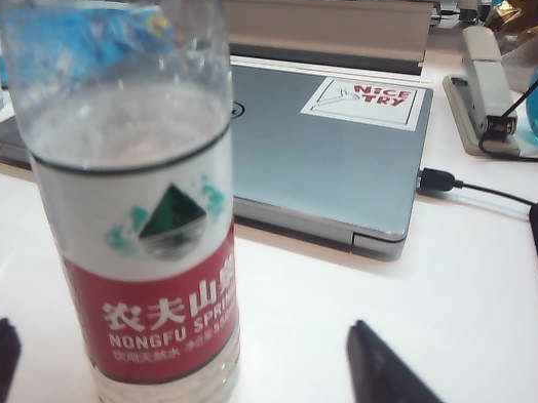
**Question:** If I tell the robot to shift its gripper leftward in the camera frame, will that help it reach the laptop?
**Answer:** no

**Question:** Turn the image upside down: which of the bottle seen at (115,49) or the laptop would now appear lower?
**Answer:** the bottle

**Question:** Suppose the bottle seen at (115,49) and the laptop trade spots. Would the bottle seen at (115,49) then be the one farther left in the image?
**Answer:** no

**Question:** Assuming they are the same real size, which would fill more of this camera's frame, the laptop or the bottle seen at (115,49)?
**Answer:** the bottle

